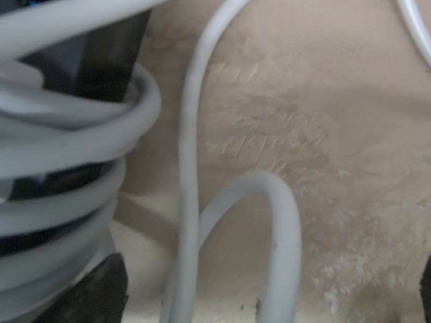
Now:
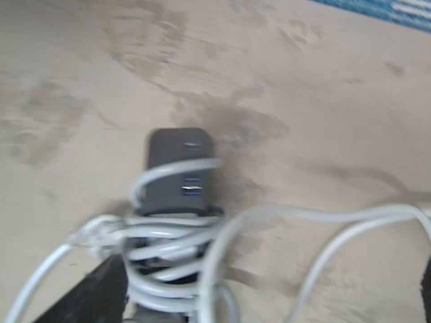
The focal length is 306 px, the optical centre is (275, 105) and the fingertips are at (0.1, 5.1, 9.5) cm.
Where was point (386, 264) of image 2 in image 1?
[326, 26]
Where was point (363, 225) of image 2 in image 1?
out of view
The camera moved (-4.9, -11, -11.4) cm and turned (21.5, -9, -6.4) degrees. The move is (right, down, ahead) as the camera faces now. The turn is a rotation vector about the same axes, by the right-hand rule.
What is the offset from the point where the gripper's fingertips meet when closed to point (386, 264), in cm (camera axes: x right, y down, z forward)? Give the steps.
Match in image 1: (326, 26)
Lens distortion: small, but non-square pixels can throw off triangulation
Estimated depth ≈ 26.9 cm
Right of the camera ≈ 9.7 cm
Down from the camera ≈ 13.1 cm
From the fingertips = (right, down, depth) − fingertips = (9.7, 13.1, 26.9) − (0.1, 5.1, 9.5) = (9.6, 8.0, 17.4) cm
Between the fingers? no
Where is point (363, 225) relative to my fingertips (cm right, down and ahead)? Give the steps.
Match in image 1: out of view, so can't triangulate
Estimated depth ≈ 28.3 cm
Right of the camera ≈ 8.1 cm
Down from the camera ≈ 10.4 cm
From the fingertips = (right, down, depth) − fingertips = (8.1, 10.4, 28.3) − (0.1, 5.1, 9.5) = (8.0, 5.3, 18.8) cm
Between the fingers? no
